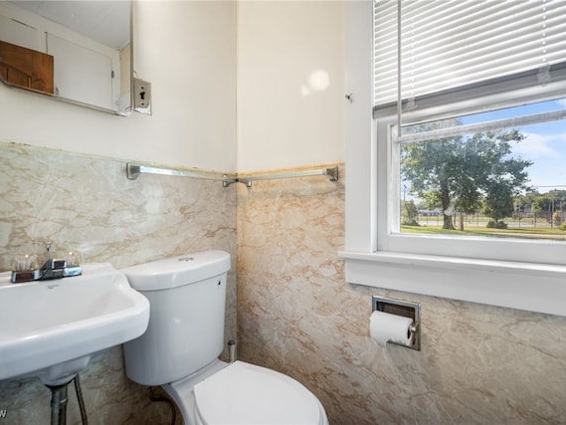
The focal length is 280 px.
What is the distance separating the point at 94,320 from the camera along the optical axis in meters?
0.58

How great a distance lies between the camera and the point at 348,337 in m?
1.12

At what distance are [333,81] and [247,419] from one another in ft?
4.00

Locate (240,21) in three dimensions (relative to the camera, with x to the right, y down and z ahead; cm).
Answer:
(-23, -101, 147)

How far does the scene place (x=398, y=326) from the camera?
0.93 metres

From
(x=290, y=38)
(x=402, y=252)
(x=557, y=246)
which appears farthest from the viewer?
(x=290, y=38)

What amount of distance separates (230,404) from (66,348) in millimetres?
488

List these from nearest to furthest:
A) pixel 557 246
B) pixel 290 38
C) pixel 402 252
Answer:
pixel 557 246 < pixel 402 252 < pixel 290 38

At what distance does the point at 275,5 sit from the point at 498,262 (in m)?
1.40

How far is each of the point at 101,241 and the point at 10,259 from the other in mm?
238

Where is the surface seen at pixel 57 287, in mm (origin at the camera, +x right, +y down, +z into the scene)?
(-628, 207, 747)

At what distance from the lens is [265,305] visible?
1.36 meters

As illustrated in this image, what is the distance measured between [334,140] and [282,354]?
991 mm

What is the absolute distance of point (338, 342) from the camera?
1.14 meters

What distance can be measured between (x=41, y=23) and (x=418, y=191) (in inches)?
53.3

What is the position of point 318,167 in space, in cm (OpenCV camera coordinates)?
(15, -19, 120)

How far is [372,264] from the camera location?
1.05m

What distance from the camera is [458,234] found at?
3.31 ft

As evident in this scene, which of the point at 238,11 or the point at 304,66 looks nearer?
the point at 304,66

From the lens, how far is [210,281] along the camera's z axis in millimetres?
1066

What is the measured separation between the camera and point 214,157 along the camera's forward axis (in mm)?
1359

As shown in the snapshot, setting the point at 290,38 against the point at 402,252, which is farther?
the point at 290,38

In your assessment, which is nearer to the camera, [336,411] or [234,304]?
[336,411]
